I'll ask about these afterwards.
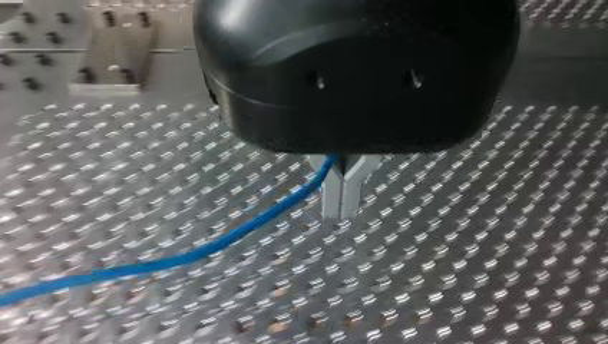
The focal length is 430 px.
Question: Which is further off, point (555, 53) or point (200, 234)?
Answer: point (555, 53)

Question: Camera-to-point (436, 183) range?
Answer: about 30.9 cm

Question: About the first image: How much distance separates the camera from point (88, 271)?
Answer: about 24.9 cm

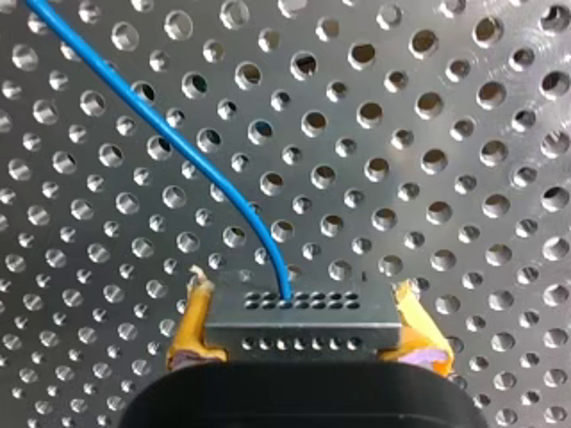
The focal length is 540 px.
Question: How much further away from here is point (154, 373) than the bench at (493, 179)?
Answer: about 6.0 cm

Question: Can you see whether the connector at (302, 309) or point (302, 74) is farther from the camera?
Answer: point (302, 74)

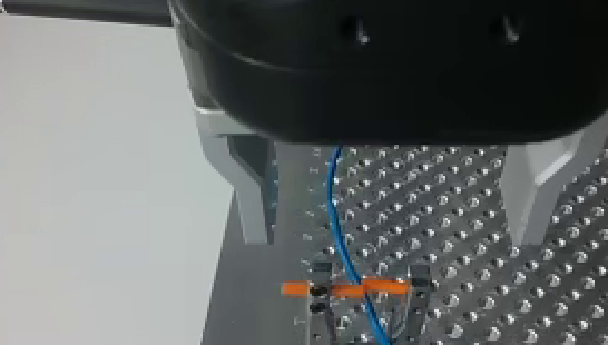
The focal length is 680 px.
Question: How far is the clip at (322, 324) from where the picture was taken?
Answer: about 17.9 cm

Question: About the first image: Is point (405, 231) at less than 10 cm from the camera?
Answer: no

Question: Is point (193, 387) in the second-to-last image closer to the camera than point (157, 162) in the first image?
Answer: yes

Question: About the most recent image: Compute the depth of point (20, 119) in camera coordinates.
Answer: about 52.0 cm

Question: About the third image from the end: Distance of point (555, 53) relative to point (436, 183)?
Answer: about 21.9 cm

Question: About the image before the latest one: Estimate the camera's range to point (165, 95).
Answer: about 19.8 cm

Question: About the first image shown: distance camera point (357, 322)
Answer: about 24.3 cm

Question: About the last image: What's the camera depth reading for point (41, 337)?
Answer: about 36.7 cm

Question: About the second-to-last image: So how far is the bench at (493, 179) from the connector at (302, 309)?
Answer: about 10.5 cm

